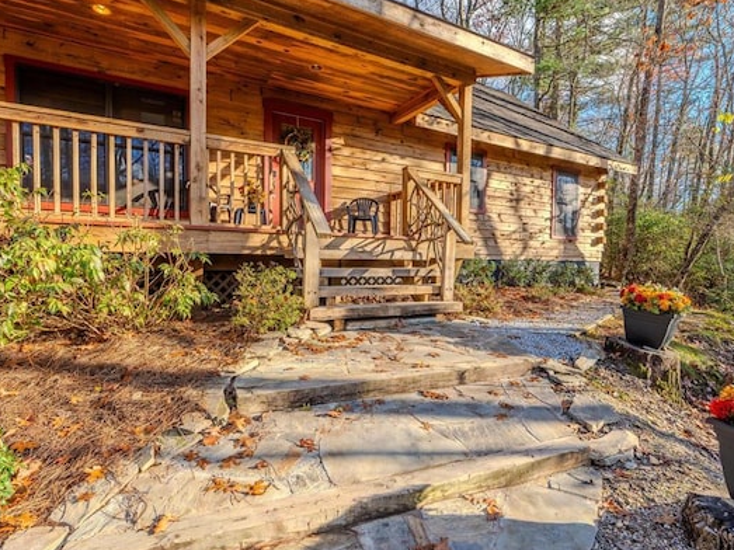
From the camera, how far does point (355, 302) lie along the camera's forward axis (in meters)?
5.11

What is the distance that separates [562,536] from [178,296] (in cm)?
319

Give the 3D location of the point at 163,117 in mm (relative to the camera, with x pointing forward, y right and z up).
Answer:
(5715, -2689, 2100)

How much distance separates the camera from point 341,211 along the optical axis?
6.83 meters

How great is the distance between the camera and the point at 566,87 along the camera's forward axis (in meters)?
14.5

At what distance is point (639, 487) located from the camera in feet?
7.13

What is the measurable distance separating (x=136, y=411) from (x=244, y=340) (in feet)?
4.06

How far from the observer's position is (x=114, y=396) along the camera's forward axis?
258 centimetres

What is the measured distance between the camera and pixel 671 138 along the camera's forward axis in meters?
14.8

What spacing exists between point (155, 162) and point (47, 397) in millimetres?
3796

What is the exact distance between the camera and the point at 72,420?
233cm

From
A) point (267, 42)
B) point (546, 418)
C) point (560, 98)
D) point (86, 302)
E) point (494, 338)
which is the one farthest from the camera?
point (560, 98)

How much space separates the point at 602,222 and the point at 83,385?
404 inches

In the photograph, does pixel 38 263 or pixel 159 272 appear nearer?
pixel 38 263

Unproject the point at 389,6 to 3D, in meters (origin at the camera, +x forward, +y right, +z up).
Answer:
(4.31, 0.24, 2.76)

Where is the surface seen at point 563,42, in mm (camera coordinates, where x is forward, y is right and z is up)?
(12839, 6159, 7256)

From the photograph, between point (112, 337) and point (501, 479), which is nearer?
point (501, 479)

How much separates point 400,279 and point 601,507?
364cm

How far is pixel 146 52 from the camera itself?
17.4ft

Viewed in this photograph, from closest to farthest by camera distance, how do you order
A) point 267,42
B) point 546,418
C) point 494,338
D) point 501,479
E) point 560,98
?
point 501,479, point 546,418, point 494,338, point 267,42, point 560,98

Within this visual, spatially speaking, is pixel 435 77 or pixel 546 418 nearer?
pixel 546 418

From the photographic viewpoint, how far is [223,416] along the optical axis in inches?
96.6

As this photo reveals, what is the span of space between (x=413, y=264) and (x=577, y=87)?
13.1 m
